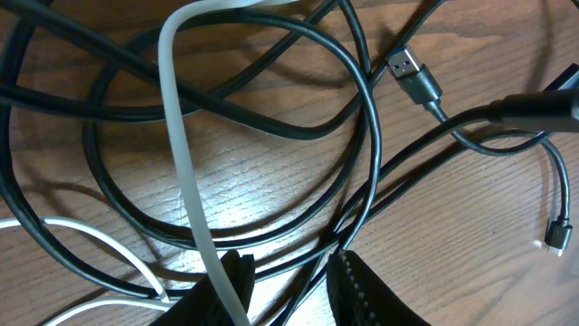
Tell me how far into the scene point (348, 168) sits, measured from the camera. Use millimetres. 149 mm
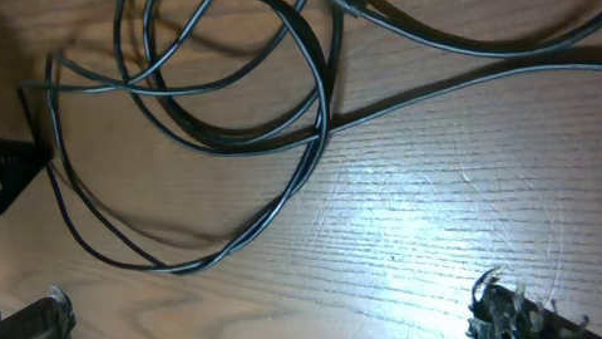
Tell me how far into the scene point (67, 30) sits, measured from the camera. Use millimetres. 276 mm
